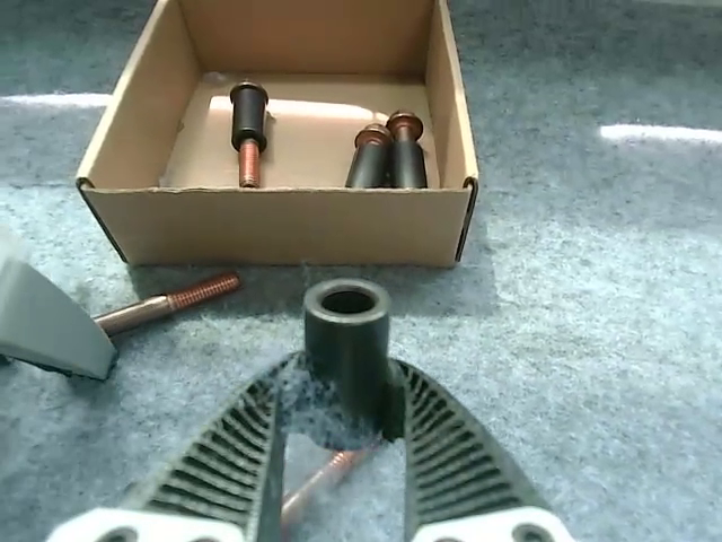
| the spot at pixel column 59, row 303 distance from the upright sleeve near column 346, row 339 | 0.11 meters |
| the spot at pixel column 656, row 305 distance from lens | 0.22 meters |
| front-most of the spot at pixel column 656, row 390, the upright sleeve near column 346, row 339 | The upright sleeve near column 346, row 339 |
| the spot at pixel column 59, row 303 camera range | 0.16 meters |
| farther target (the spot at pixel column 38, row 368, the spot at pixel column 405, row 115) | The spot at pixel column 405, row 115 |
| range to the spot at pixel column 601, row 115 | 0.30 meters |
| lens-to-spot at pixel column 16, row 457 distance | 0.18 meters |
